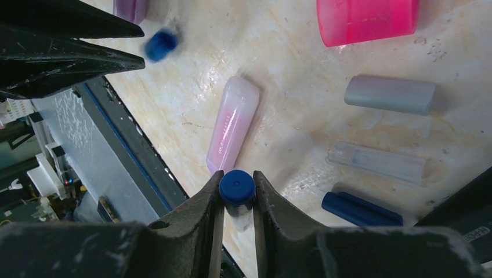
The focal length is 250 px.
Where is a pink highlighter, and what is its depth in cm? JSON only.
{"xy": [241, 92], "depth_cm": 14.7}
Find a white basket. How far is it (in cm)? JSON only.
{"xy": [21, 106], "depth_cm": 70.0}
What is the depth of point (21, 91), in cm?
15.7
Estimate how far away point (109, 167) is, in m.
0.44
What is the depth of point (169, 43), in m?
0.18
